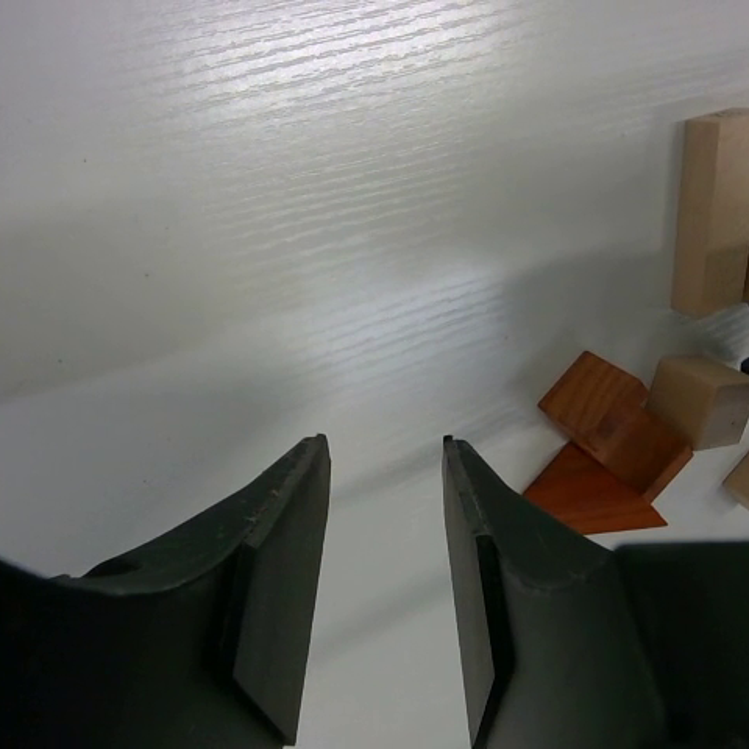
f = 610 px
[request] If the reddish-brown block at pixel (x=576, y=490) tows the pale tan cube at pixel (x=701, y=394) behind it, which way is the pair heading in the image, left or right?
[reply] Left.
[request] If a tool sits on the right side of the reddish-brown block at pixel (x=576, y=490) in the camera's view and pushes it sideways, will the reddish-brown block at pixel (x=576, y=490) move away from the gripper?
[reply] No.
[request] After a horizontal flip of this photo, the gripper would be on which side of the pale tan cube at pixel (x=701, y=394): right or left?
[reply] Right.
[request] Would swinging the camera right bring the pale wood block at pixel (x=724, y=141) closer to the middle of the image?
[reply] Yes.
